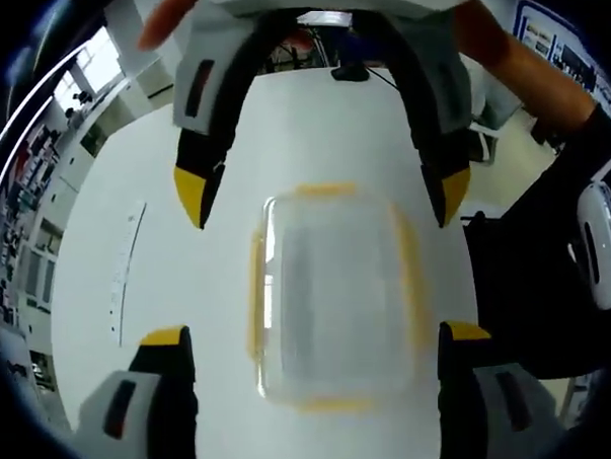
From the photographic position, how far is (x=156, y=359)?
60mm

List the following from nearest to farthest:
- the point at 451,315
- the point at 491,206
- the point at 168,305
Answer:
the point at 451,315 < the point at 168,305 < the point at 491,206

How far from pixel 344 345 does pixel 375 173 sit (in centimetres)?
24.5

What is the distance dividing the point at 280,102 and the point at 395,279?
43.1 cm

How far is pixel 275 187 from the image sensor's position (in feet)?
1.051

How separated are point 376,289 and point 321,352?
99 mm

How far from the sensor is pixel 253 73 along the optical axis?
0.082m

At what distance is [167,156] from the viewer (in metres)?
0.412

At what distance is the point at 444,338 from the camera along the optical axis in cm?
8.2

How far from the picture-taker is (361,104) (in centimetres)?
39.0

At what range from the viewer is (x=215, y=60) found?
0.208 ft

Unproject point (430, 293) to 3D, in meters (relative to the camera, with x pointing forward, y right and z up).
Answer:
(0.225, 0.154, -0.080)

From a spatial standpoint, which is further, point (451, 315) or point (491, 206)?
point (491, 206)

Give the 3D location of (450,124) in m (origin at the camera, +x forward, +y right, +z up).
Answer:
(0.074, 0.067, 0.050)

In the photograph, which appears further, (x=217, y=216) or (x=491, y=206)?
(x=491, y=206)

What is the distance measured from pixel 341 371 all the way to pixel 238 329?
13.5 centimetres

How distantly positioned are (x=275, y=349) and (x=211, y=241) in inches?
6.95

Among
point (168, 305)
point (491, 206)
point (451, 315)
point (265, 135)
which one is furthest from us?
point (491, 206)

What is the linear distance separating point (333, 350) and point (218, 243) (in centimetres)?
21.2

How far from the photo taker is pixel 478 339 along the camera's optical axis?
6.3 cm

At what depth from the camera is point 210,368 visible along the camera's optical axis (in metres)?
0.219

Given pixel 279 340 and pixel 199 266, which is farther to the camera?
pixel 199 266

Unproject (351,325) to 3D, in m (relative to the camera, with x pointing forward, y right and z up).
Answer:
(0.226, 0.052, -0.111)
